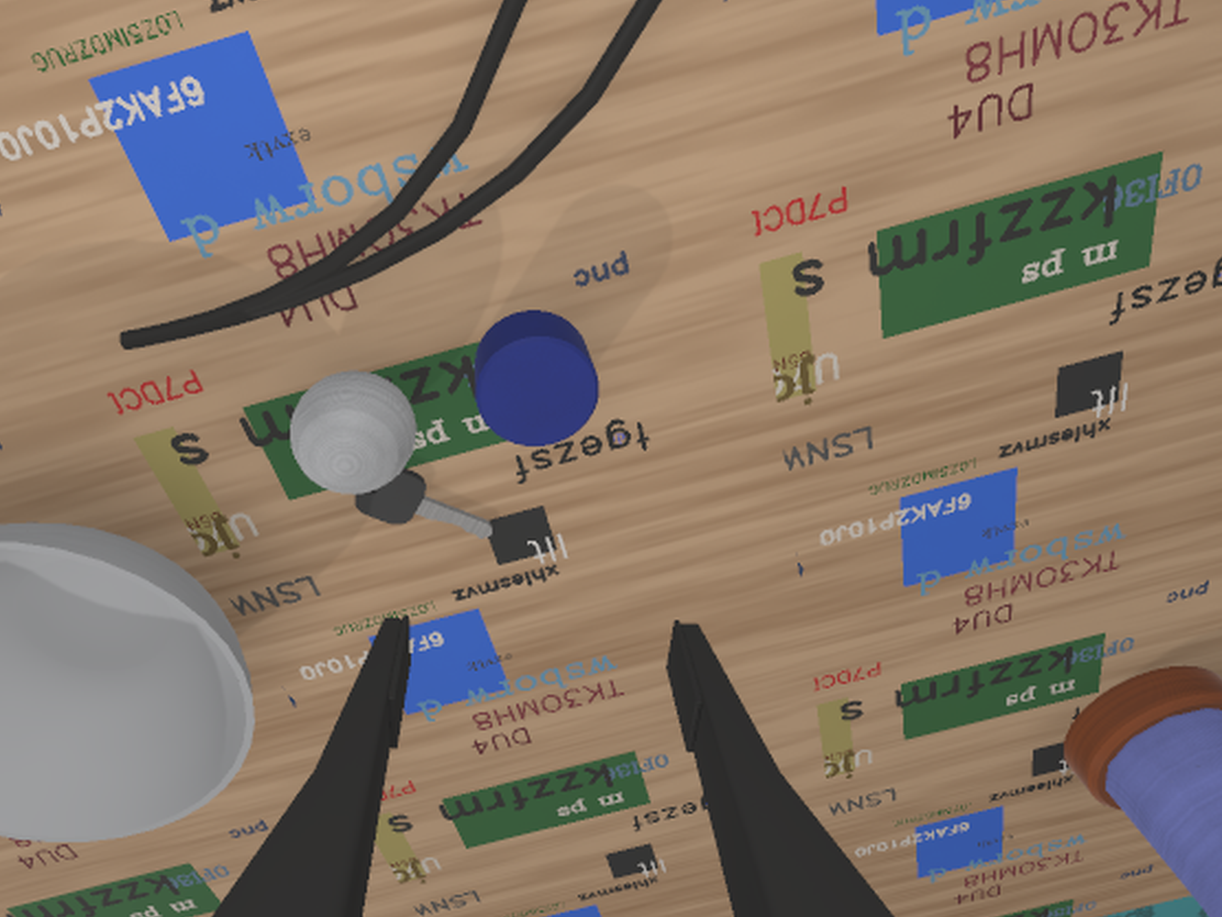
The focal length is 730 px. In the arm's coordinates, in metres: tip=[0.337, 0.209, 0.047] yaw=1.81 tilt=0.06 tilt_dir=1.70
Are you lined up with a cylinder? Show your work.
Cylinder: pixel (535, 379)
Spot straight below the gripper: (510, 397)
Offset right in the picture ≈ 0.008 m
Offset up in the picture ≈ 0.006 m
Picture right, in the arm's axes = (cos(yaw), sin(yaw)) = (cos(1.81), sin(1.81)) = (-0.237, 0.972)
Picture up, in the arm's axes = (-sin(yaw), cos(yaw)) = (-0.972, -0.237)
Move = offset right * picture right + offset up * picture up = 0.008 * (-0.237, 0.972) + 0.006 * (-0.972, -0.237) = (-0.008, 0.006) m
Goal = tip + move = (0.337, 0.209) + (-0.008, 0.006) = (0.329, 0.215) m
Distance to move = sqrt((-0.008)^2 + 0.006^2) = 0.010 m
Lined up (within 0.02 m)? 0.010 < 0.02, so yes
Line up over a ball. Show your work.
Ball: pixel (352, 432)
Spot straight below the gripper: (510, 397)
Offset right in the picture ≈ -0.052 m
Offset up in the picture ≈ -0.006 m
Picture right, in the arm's axes = (cos(yaw), sin(yaw)) = (cos(1.81), sin(1.81)) = (-0.237, 0.972)
Picture up, in the arm's axes = (-sin(yaw), cos(yaw)) = (-0.972, -0.237)
Move = offset right * picture right + offset up * picture up = -0.052 * (-0.237, 0.972) + (-0.006) * (-0.972, -0.237) = (0.018, -0.049) m
Goal = tip + move = (0.337, 0.209) + (0.018, -0.049) = (0.355, 0.160) m
Distance to move = sqrt(0.018^2 + (-0.049)^2) = 0.052 m
Lined up to begin with (within 0.02 m)? 0.052 >= 0.02, so no
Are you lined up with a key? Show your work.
Key: pixel (412, 502)
Spot straight below the gripper: (510, 397)
Offset right in the picture ≈ -0.036 m
Offset up in the picture ≈ -0.060 m
Picture right, in the arm's axes = (cos(yaw), sin(yaw)) = (cos(1.81), sin(1.81)) = (-0.237, 0.972)
Picture up, in the arm's axes = (-sin(yaw), cos(yaw)) = (-0.972, -0.237)
Move = offset right * picture right + offset up * picture up = -0.036 * (-0.237, 0.972) + (-0.060) * (-0.972, -0.237) = (0.067, -0.021) m
Goal = tip + move = (0.337, 0.209) + (0.067, -0.021) = (0.404, 0.188) m
Distance to move = sqrt(0.067^2 + (-0.021)^2) = 0.070 m
Lined up (within 0.02 m)? 0.070 >= 0.02, so no
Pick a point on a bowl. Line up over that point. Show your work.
Bowl: pixel (29, 682)
Spot straight below the gripper: (510, 397)
Offset right in the picture ≈ -0.199 m
Offset up in the picture ≈ -0.147 m
Picture right, in the arm's axes = (cos(yaw), sin(yaw)) = (cos(1.81), sin(1.81)) = (-0.237, 0.972)
Picture up, in the arm's axes = (-sin(yaw), cos(yaw)) = (-0.972, -0.237)
Move = offset right * picture right + offset up * picture up = -0.199 * (-0.237, 0.972) + (-0.147) * (-0.972, -0.237) = (0.190, -0.159) m
Goal = tip + move = (0.337, 0.209) + (0.190, -0.159) = (0.527, 0.050) m
Distance to move = sqrt(0.190^2 + (-0.159)^2) = 0.248 m
Lined up to begin with (within 0.02 m)? 0.248 >= 0.02, so no
